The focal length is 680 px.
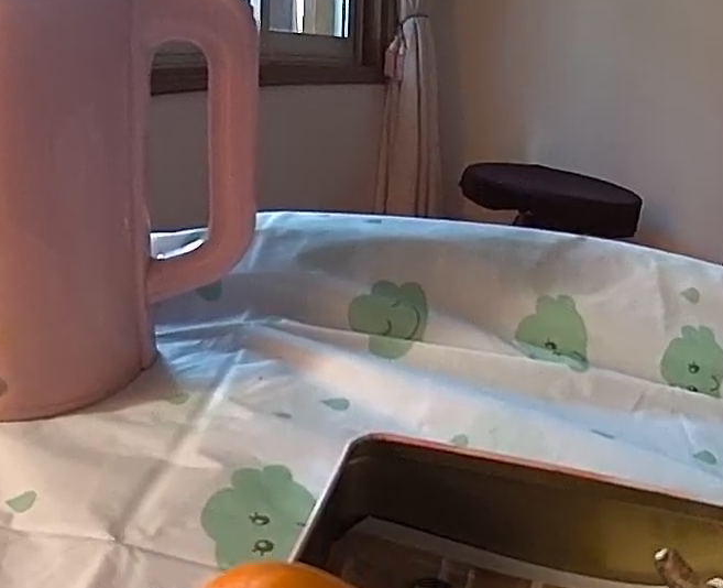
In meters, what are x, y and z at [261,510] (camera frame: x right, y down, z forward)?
(-0.037, 0.080, 0.238)

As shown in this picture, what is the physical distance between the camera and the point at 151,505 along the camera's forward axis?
23.4 centimetres

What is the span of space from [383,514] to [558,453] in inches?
4.01

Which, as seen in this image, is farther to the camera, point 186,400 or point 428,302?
point 428,302

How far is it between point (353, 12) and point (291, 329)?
2063mm

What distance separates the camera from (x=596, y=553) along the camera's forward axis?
209 mm

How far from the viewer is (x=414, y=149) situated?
2330mm

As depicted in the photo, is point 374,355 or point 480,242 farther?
point 480,242

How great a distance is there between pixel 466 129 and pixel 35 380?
2473 millimetres

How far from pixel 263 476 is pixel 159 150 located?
126.4 centimetres

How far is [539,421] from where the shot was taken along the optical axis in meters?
0.304

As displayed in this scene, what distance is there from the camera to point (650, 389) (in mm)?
349

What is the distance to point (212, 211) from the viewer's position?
33.8cm

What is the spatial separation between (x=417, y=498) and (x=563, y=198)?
6.262 feet

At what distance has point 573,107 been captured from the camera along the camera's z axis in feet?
7.869

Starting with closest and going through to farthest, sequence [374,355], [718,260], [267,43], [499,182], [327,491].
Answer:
1. [327,491]
2. [374,355]
3. [267,43]
4. [499,182]
5. [718,260]

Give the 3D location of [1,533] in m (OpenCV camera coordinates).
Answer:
(-0.133, 0.083, 0.210)

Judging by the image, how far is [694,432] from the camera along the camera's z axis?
32.4cm

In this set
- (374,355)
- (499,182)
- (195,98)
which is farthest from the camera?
(499,182)

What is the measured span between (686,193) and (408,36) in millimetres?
1139

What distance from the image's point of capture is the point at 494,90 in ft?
8.214

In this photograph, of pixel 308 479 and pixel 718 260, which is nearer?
pixel 308 479

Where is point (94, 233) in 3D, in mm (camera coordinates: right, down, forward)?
(-122, -32, 295)
